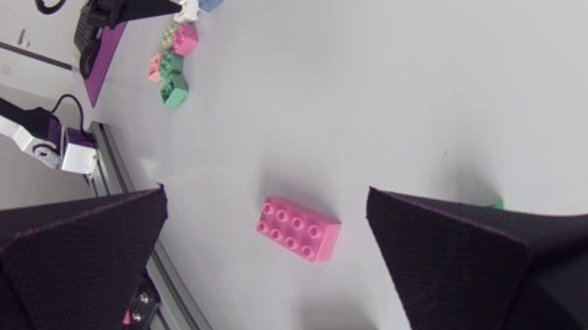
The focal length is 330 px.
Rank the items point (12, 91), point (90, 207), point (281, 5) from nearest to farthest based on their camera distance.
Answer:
point (90, 207), point (281, 5), point (12, 91)

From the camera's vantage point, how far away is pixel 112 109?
23.52 inches

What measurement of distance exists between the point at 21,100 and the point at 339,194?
2984 millimetres

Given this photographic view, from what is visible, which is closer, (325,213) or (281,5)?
(325,213)

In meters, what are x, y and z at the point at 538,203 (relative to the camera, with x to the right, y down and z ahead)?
(0.143, 0.029, 0.155)

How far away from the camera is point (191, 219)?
0.36 m

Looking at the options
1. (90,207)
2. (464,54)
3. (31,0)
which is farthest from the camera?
(31,0)

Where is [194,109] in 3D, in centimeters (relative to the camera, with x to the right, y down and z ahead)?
(-12.0, -6.6, 38.5)

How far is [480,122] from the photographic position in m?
0.18

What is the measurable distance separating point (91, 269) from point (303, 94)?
236mm

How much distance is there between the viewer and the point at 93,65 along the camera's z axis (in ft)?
2.54

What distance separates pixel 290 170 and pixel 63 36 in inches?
111.96

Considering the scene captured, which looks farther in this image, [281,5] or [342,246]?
[281,5]

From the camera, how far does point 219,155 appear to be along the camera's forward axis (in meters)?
0.34

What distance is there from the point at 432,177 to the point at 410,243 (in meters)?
0.13

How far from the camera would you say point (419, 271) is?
0.09 m

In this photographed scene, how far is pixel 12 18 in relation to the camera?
171.4 centimetres

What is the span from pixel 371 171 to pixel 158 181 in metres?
0.30

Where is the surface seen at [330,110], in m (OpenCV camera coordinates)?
(0.029, -0.043, 0.259)

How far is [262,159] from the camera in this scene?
300 millimetres

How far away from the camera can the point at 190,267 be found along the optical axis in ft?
1.16

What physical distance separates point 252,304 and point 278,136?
6.19 inches

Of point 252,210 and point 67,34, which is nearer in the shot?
point 252,210
